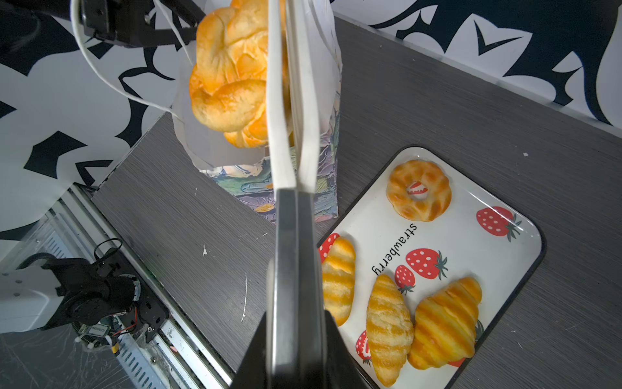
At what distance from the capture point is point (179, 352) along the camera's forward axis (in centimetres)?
39.6

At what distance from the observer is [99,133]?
0.516m

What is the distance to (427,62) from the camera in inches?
18.32

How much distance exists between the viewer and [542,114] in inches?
15.90

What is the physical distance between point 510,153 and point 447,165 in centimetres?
11.2

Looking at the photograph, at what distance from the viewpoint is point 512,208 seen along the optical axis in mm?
367

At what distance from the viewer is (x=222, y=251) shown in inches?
17.09

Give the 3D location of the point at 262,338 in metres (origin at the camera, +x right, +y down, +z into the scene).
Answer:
(-0.012, 0.044, 0.072)

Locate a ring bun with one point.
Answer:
[418, 189]

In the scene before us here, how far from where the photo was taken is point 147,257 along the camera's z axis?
1.498ft

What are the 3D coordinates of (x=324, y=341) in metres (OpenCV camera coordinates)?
(0.007, 0.039, 0.063)

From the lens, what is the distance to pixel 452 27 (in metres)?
0.429

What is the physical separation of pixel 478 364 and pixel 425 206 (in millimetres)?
229

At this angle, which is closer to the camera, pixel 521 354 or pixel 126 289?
pixel 521 354

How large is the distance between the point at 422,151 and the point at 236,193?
361 millimetres

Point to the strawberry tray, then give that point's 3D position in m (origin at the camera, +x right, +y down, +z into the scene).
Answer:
(471, 242), at (0.290, 0.073, 0.366)

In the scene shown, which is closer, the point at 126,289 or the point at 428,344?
the point at 428,344

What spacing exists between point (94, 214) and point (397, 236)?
0.657m

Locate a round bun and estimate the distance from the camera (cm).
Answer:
[229, 74], 12.3 cm

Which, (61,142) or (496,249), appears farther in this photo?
(61,142)
